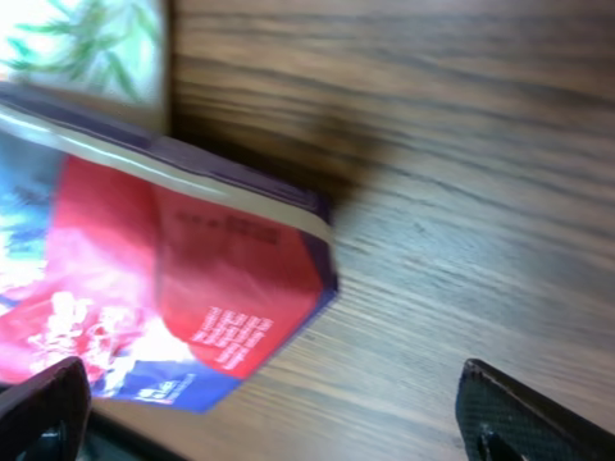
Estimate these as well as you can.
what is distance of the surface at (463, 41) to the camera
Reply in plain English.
The surface at (463, 41) sits 11.6 cm from the camera.
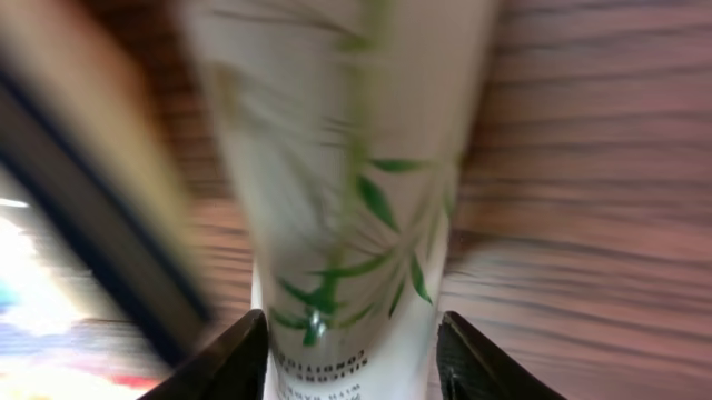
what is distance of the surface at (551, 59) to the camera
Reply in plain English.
The surface at (551, 59) sits 7.9 cm from the camera.
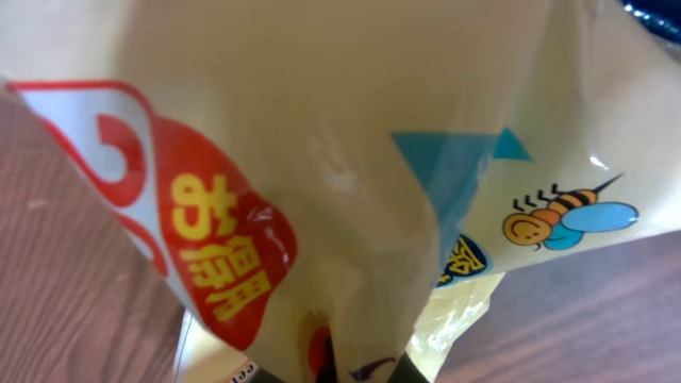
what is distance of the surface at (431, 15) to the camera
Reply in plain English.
The surface at (431, 15) sits 8.5 cm from the camera.
